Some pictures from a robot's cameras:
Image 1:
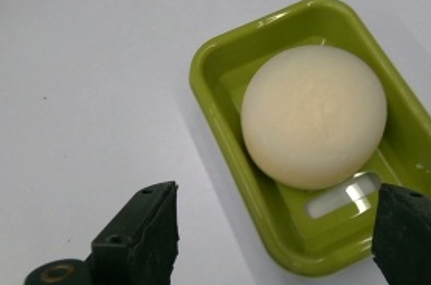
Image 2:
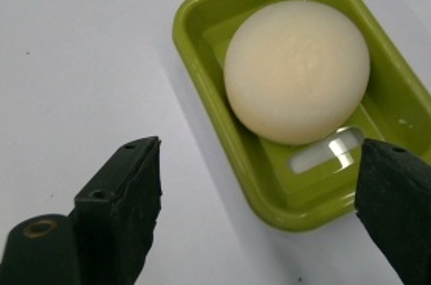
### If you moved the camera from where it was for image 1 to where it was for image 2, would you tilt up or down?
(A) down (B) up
(A)

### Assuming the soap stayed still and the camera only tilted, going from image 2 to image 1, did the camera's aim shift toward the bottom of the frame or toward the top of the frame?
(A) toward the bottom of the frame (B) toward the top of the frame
(B)

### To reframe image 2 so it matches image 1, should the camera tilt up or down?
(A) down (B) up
(B)

